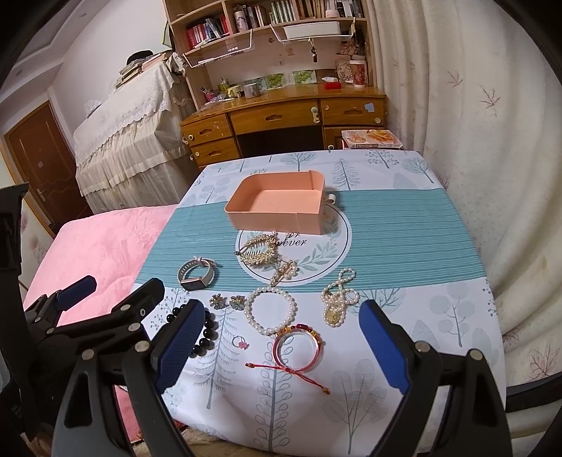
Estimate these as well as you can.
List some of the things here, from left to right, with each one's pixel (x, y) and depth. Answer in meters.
1. fitness tracker watch: [198, 283], 0.327 m
2. black bead bracelet: [204, 343], 0.264 m
3. wooden desk: [214, 134], 1.117 m
4. white pearl bracelet: [249, 300], 0.303 m
5. red braided bracelet: [302, 328], 0.259 m
6. pearl necklace: [336, 302], 0.279 m

